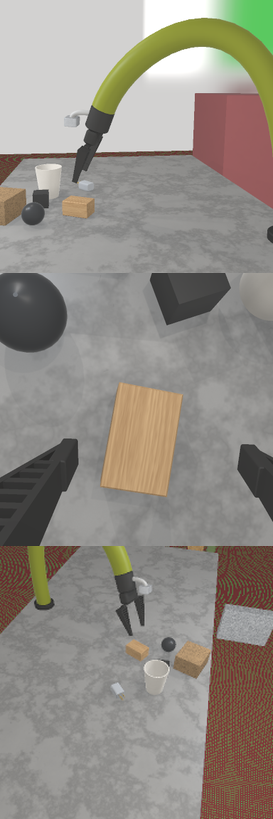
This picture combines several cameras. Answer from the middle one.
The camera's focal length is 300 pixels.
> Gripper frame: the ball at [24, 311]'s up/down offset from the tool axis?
6.8cm up
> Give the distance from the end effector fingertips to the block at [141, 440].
~7.0cm
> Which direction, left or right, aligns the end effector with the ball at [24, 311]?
left
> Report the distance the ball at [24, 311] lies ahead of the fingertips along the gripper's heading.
~7.5cm
